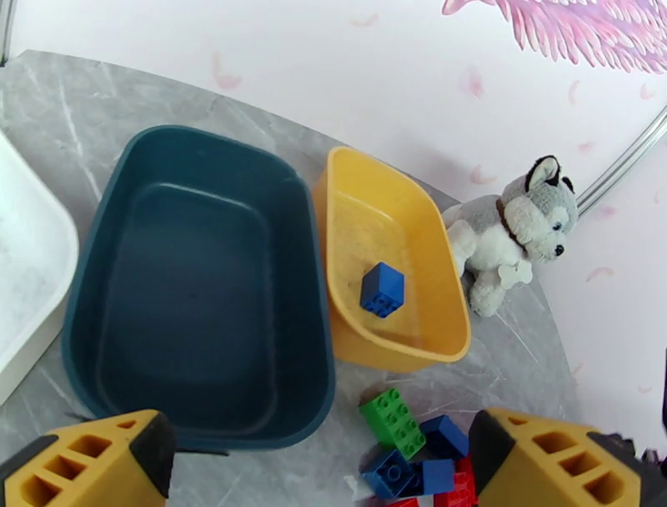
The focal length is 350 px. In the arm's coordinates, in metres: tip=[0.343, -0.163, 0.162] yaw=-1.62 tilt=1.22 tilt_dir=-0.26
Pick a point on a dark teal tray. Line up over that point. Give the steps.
Dark teal tray: at (198, 315)
Where the gripper would land: (208, 463)
Gap right in the picture ≈ -0.023 m
Gap up in the picture ≈ 0.108 m
Picture right, in the arm's axes = (cos(yaw), sin(yaw)) = (cos(-1.62), sin(-1.62)) = (-0.049, -0.999)
Picture up, in the arm's axes = (-sin(yaw), cos(yaw)) = (0.999, -0.049)
Move = gap right * picture right + gap up * picture up = -0.023 * (-0.049, -0.999) + 0.108 * (0.999, -0.049) = (0.109, 0.018) m
Target = tip + move = (0.343, -0.163) + (0.109, 0.018) = (0.452, -0.145) m
Length of the move = sqrt(0.109^2 + 0.018^2) = 0.110 m
Lined up before moving (within 0.02 m)? 0.110 >= 0.02, so no
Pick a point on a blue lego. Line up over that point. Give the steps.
Blue lego: at (383, 283)
Where the gripper would land: (208, 463)
Gap right in the picture ≈ 0.132 m
Gap up in the picture ≈ 0.174 m
Picture right, in the arm's axes = (cos(yaw), sin(yaw)) = (cos(-1.62), sin(-1.62)) = (-0.049, -0.999)
Picture up, in the arm's axes = (-sin(yaw), cos(yaw)) = (0.999, -0.049)
Move = gap right * picture right + gap up * picture up = 0.132 * (-0.049, -0.999) + 0.174 * (0.999, -0.049) = (0.167, -0.140) m
Target = tip + move = (0.343, -0.163) + (0.167, -0.140) = (0.510, -0.303) m
Length of the move = sqrt(0.167^2 + (-0.140)^2) = 0.218 m
Lined up before moving (within 0.02 m)? 0.218 >= 0.02, so no
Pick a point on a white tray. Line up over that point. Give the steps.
White tray: at (37, 231)
Where the gripper would land: (208, 463)
Gap right in the picture ≈ -0.169 m
Gap up in the picture ≈ 0.117 m
Picture right, in the arm's axes = (cos(yaw), sin(yaw)) = (cos(-1.62), sin(-1.62)) = (-0.049, -0.999)
Picture up, in the arm's axes = (-sin(yaw), cos(yaw)) = (0.999, -0.049)
Move = gap right * picture right + gap up * picture up = -0.169 * (-0.049, -0.999) + 0.117 * (0.999, -0.049) = (0.125, 0.163) m
Target = tip + move = (0.343, -0.163) + (0.125, 0.163) = (0.468, 0.000) m
Length of the move = sqrt(0.125^2 + 0.163^2) = 0.205 m
Lined up before moving (within 0.02 m)? 0.205 >= 0.02, so no
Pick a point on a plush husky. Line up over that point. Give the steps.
Plush husky: at (498, 234)
Where the gripper would land: (208, 463)
Gap right in the picture ≈ 0.284 m
Gap up in the picture ≈ 0.261 m
Picture right, in the arm's axes = (cos(yaw), sin(yaw)) = (cos(-1.62), sin(-1.62)) = (-0.049, -0.999)
Picture up, in the arm's axes = (-sin(yaw), cos(yaw)) = (0.999, -0.049)
Move = gap right * picture right + gap up * picture up = 0.284 * (-0.049, -0.999) + 0.261 * (0.999, -0.049) = (0.247, -0.297) m
Target = tip + move = (0.343, -0.163) + (0.247, -0.297) = (0.590, -0.460) m
Length of the move = sqrt(0.247^2 + (-0.297)^2) = 0.386 m
Lined up before moving (within 0.02 m)? 0.386 >= 0.02, so no
